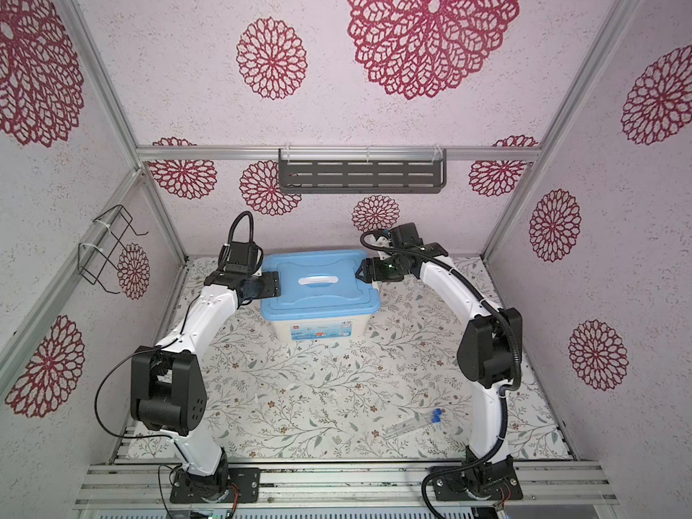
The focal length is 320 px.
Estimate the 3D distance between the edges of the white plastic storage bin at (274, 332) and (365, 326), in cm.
27.1
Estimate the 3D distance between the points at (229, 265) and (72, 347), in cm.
41.3
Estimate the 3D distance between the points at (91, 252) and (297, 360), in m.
0.592
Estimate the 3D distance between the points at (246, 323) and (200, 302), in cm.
47.6
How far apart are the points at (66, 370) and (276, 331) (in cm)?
49.8
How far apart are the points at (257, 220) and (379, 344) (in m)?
0.605
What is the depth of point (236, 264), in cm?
70.1
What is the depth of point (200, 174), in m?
1.019
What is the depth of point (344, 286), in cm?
92.1
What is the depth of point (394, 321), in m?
1.059
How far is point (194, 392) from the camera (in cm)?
48.3
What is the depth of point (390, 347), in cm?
99.2
